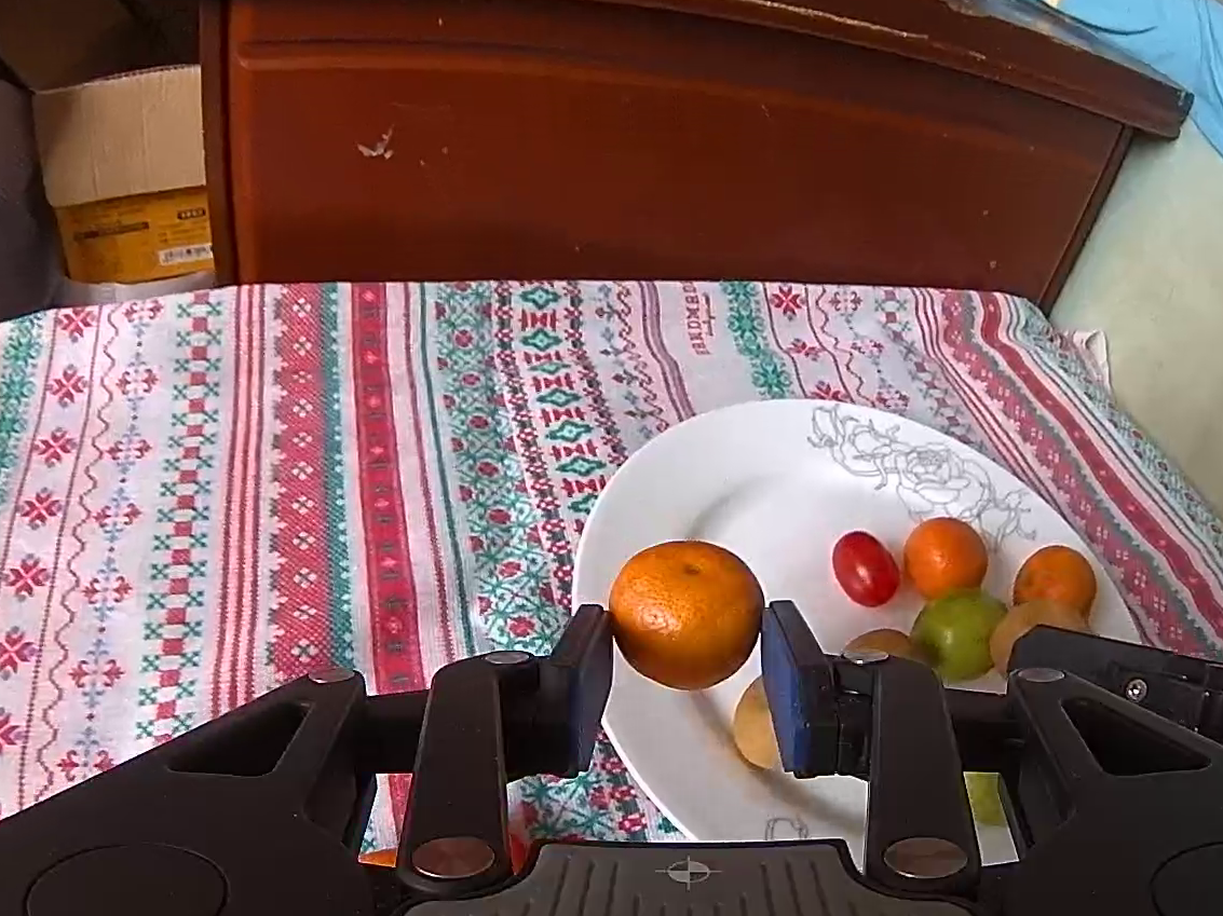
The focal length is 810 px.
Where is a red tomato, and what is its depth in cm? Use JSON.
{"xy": [866, 572], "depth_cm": 25.7}
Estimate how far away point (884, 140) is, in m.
0.349
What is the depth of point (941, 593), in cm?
25.5
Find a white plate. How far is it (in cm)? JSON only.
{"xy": [771, 480], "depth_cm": 29.3}
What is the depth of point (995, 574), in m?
0.285
